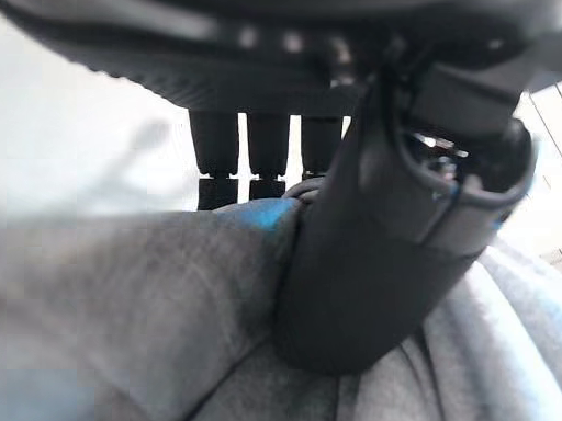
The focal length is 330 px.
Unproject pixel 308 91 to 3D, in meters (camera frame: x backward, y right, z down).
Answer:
(-0.068, 0.006, -0.024)

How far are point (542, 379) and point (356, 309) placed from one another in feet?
0.117

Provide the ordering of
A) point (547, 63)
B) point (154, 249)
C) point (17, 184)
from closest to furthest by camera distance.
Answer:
point (547, 63) < point (154, 249) < point (17, 184)

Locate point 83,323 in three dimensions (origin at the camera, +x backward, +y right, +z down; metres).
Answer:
(-0.063, -0.036, 0.021)

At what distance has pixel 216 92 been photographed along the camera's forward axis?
0.231ft

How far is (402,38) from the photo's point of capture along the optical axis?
4.9cm

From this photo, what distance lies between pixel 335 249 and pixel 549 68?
44mm

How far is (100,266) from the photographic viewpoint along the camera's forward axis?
0.068 meters

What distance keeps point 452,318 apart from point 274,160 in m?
0.095

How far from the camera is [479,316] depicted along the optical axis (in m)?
0.065

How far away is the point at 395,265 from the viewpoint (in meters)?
0.060

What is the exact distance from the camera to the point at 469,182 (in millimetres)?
51

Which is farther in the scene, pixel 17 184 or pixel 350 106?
pixel 17 184

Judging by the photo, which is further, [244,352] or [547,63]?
[244,352]

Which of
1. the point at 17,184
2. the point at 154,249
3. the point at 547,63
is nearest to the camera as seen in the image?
the point at 547,63

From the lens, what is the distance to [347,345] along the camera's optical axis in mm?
71

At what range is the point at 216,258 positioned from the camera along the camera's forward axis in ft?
0.240

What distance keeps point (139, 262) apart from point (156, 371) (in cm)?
2.1

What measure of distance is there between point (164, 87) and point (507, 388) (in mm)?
88

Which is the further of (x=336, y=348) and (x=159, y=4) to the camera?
(x=336, y=348)

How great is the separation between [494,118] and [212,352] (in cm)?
6.7

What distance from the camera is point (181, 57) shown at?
5.6 centimetres

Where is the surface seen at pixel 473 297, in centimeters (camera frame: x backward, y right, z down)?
(-6.8, 4.1, 1.9)
